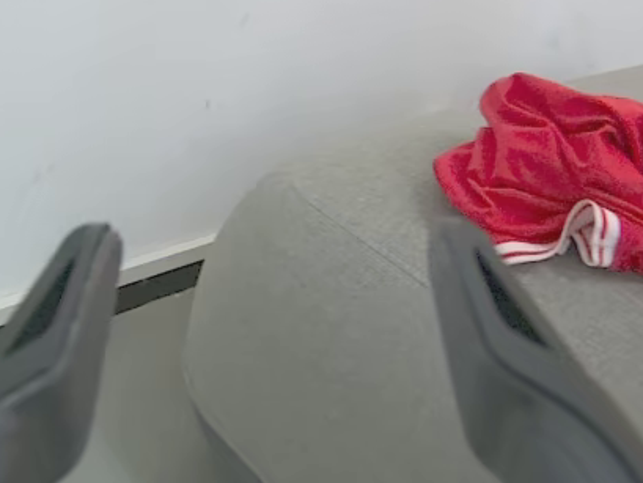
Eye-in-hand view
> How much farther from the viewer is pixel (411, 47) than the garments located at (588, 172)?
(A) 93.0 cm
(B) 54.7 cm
B
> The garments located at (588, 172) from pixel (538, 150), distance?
3.3 cm.
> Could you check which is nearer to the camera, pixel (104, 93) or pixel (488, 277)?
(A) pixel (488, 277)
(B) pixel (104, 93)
A
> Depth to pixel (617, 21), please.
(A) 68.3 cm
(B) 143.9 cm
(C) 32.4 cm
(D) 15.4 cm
B
